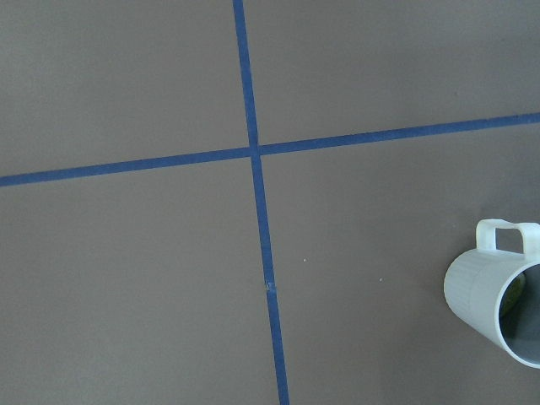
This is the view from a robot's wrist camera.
### Estimate the camera's range to the point at 62,191. Roughly is fine.
39 cm.

### The point at 513,153 is how far from the camera? Roughly is fine.
39 cm.

### Say the depth of the point at 417,131. Roughly is fine.
39 cm.

### camera to the point at 456,153 distance pls
Roughly is fine.
39 cm.

### Tell me if the point at 143,24 is nearer to the camera than 80 cm. Return a boolean.
True

### From where this photo was taken, how far away is the point at 73,320? Roughly is fine.
39 cm.

### Range to the point at 425,369? Roughly is fine.
40 cm.

